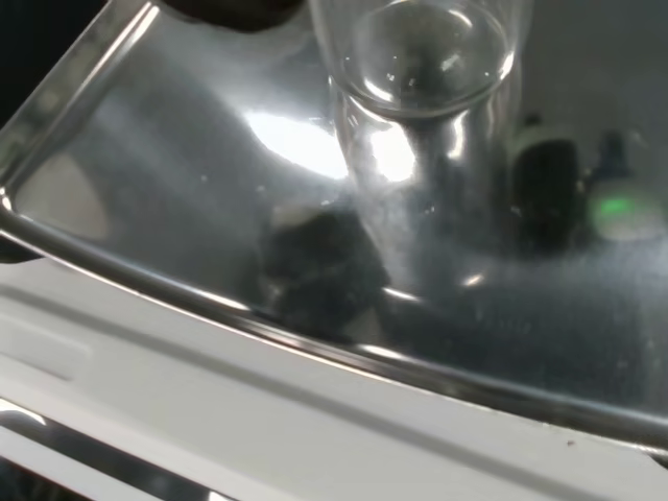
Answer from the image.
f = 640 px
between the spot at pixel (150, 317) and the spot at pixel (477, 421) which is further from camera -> the spot at pixel (150, 317)
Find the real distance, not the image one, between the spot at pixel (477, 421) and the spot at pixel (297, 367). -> approximately 37 mm
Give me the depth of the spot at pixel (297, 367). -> approximately 132 mm
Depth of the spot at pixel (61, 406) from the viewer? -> approximately 139 mm
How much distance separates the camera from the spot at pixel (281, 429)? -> approximately 128 mm
